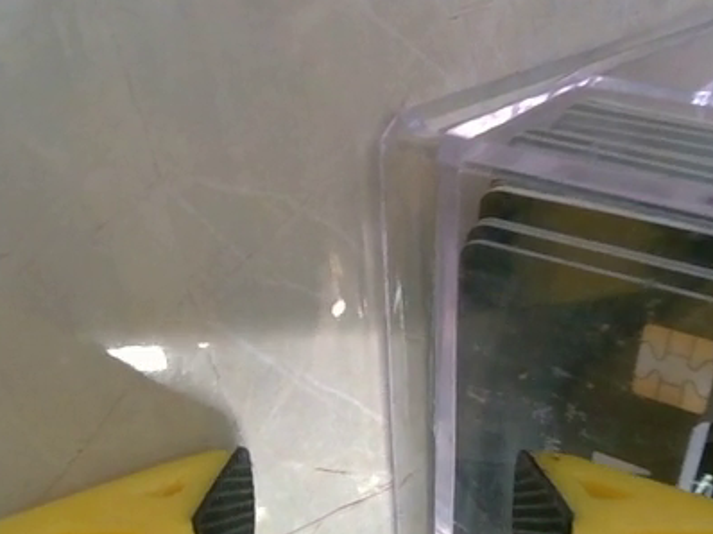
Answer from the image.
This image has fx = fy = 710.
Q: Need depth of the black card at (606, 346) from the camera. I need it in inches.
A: 3.3 inches
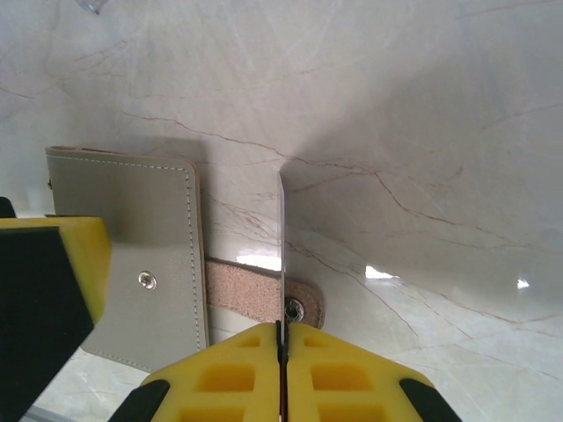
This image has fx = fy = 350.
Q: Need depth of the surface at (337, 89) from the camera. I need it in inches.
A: 4.2 inches
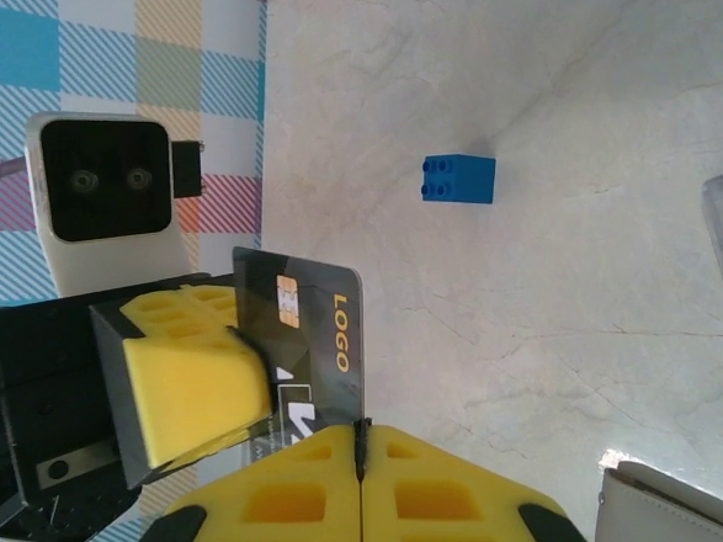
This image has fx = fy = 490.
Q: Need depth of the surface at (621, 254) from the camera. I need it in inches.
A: 10.6 inches
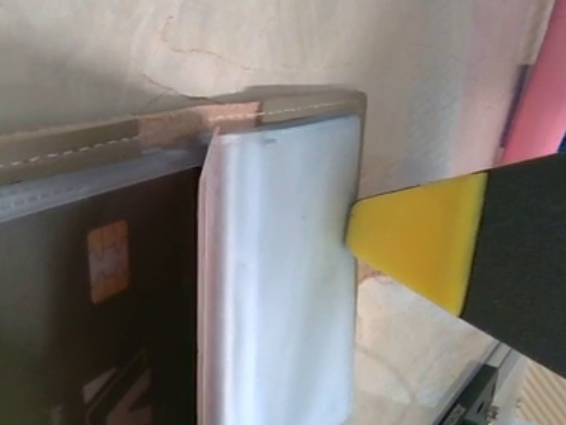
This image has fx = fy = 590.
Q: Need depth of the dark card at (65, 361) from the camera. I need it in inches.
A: 3.6 inches
